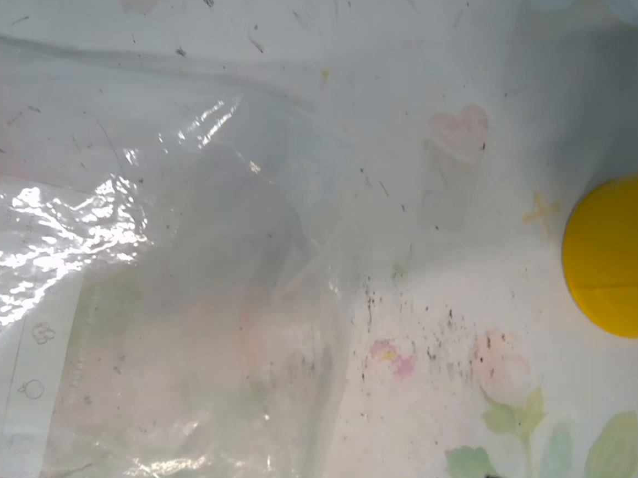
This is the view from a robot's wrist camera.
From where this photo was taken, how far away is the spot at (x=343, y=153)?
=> around 22.1 centimeters
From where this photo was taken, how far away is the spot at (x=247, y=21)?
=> around 22.4 centimeters
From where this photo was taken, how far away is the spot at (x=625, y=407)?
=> around 22.6 centimeters
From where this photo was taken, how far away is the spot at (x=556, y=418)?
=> around 21.8 centimeters
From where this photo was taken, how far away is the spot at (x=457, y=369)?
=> around 21.2 centimeters
